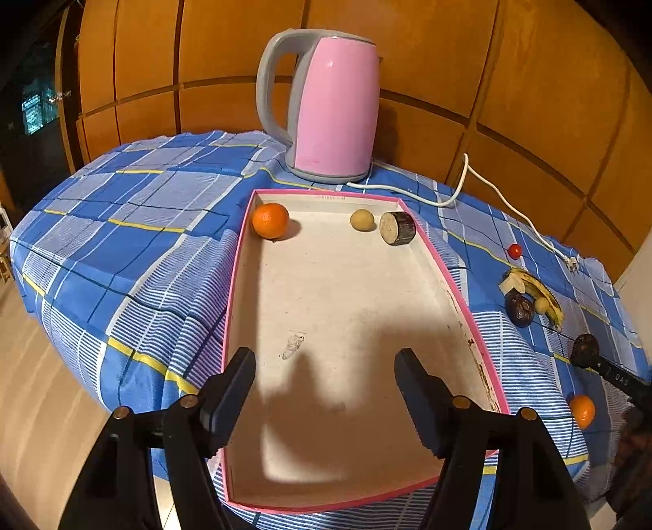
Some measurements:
sensor-to-pixel (200, 127) distance = 21.5 inches
depth order the pink kettle at (334, 110) vs pixel (357, 281) - farther = The pink kettle at (334, 110)
more remote of pixel (373, 128) and the small yellow fruit at (362, 220) = Pixel (373, 128)
more distant: pixel (442, 145) or pixel (353, 96) = Pixel (442, 145)
lens-to-pixel (239, 152) distance = 17.0 inches
pixel (505, 372) distance from lens = 7.0 inches
3D distance between the small yellow fruit at (362, 220) and pixel (353, 96) = 7.3 inches
